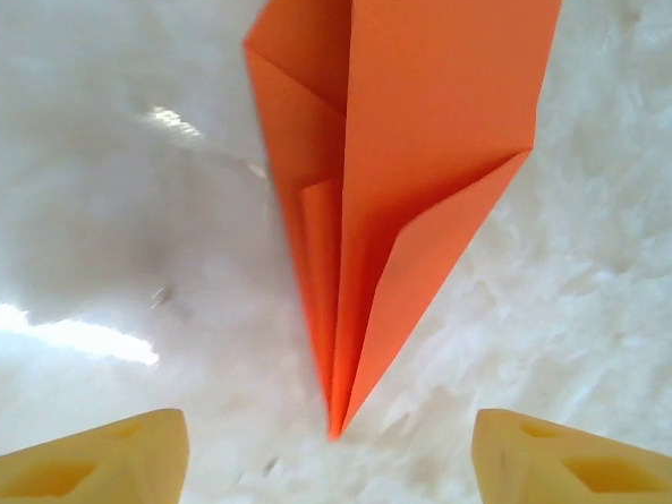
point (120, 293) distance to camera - 11.9 cm
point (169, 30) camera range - 10.3 cm
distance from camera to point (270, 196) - 12.9 cm
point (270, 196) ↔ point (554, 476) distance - 9.6 cm
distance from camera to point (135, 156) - 10.9 cm
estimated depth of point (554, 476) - 6.3 cm
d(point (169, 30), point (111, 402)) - 10.3 cm
